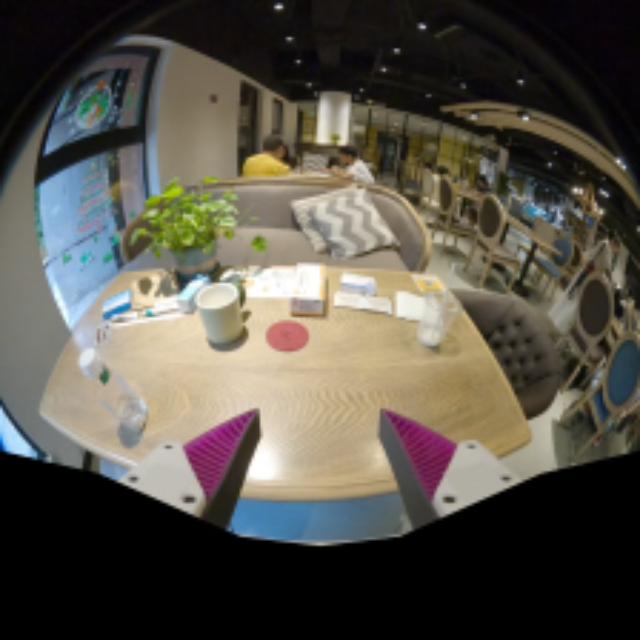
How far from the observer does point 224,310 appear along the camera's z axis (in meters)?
0.430

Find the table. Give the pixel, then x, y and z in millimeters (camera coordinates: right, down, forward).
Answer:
[315, 387], at (-8, 118, 425)

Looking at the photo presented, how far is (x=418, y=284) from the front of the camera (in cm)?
72.7

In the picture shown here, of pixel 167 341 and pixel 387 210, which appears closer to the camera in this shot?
pixel 167 341

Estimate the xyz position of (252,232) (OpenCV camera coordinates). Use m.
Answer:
(-0.414, -0.529, 1.432)

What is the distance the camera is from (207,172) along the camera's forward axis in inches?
85.92

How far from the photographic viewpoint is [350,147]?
2530 mm

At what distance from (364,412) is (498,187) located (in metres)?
6.545

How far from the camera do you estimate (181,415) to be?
1.150ft

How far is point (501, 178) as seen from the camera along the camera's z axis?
157.59 inches

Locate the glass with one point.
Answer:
[432,321]

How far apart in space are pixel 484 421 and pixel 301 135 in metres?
6.494

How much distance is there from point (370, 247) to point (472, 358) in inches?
37.27

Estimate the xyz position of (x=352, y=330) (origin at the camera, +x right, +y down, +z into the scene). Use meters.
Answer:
(0.071, 0.024, 0.547)

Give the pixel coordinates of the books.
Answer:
[321,287]

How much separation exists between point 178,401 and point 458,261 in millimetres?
3232

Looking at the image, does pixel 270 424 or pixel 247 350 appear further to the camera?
pixel 247 350

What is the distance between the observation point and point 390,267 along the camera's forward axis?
1.235 metres

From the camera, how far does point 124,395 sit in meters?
0.287

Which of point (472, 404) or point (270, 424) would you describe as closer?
point (270, 424)
